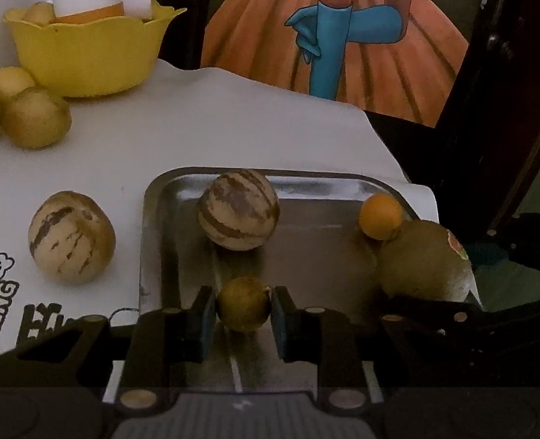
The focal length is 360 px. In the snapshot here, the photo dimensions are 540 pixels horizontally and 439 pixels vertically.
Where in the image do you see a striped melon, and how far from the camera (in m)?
(238,209), 0.195 m

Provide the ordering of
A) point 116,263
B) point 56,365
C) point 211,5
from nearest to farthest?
point 56,365
point 116,263
point 211,5

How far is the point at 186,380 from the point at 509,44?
0.936m

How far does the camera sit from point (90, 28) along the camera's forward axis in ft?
0.859

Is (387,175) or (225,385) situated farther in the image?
(387,175)

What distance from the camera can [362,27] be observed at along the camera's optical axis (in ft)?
2.161

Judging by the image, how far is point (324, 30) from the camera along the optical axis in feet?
2.170

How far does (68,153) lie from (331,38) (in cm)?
60.4

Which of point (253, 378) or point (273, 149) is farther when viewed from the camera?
point (273, 149)

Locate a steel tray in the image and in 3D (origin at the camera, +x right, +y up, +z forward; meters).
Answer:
[316,256], at (0.031, -0.024, 0.234)

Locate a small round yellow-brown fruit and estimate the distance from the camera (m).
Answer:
(243, 303), 0.146 m

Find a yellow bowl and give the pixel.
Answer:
[91,52]

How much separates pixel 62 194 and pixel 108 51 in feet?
0.691

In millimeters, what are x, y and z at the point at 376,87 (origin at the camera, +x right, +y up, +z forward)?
(248, 299, 752)

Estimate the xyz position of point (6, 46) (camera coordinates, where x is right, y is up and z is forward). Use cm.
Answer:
(-31.6, 21.1, 30.5)

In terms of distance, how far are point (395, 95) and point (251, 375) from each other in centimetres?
77.4

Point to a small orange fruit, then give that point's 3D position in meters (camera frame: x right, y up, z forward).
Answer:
(380,215), at (0.078, 0.003, 0.244)

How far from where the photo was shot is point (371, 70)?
2.378ft

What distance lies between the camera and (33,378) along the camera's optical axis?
0.058m

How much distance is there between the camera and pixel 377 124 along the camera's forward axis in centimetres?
81.6

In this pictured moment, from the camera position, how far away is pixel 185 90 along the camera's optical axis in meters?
0.413

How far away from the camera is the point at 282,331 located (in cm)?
11.5
